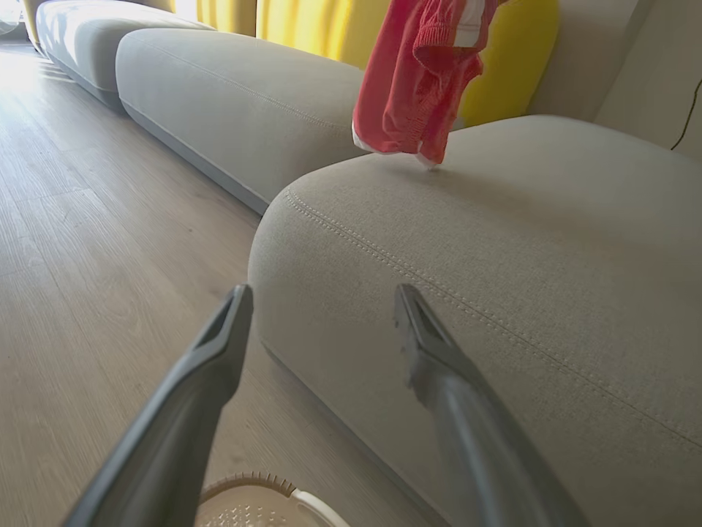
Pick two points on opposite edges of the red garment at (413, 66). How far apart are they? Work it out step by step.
Physical size ≈ 11.2 cm
Edge pixels: (372, 52), (467, 85)
Size in pixels = √((467 − 372)² + (85 − 52)²) = 101 px
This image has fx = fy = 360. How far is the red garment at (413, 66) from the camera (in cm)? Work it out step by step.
Depth = focal length × physical size / size in pixels = 360 × 11.2 / 101 = 39.9 cm
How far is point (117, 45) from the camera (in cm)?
135.0
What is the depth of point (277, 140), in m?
0.78
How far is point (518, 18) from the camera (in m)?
0.92
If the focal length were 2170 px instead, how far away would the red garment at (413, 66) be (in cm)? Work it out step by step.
Depth = focal length × physical size / size in pixels = 2170 × 11.2 / 101 = 240.6 cm
